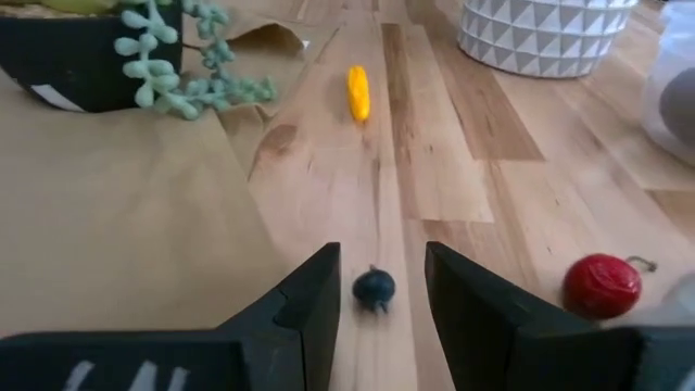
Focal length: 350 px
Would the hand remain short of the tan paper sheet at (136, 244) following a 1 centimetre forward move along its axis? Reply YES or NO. YES
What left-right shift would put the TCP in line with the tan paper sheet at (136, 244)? left by 9.6 centimetres
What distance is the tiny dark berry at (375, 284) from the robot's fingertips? about 1.8 centimetres
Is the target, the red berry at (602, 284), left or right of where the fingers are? right
